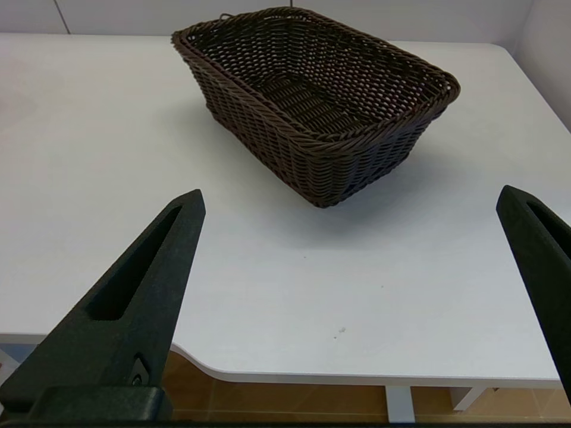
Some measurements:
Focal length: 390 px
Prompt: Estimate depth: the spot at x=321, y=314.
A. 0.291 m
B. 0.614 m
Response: A.

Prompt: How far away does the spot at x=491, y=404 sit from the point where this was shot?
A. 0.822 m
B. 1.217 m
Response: A.

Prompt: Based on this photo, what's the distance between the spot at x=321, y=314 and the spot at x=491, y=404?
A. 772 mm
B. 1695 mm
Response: A.

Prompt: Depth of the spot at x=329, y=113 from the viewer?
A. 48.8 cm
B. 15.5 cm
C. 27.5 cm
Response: A.

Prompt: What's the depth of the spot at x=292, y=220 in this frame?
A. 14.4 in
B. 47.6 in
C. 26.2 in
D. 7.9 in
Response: A.

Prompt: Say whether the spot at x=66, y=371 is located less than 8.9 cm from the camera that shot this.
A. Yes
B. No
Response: A.

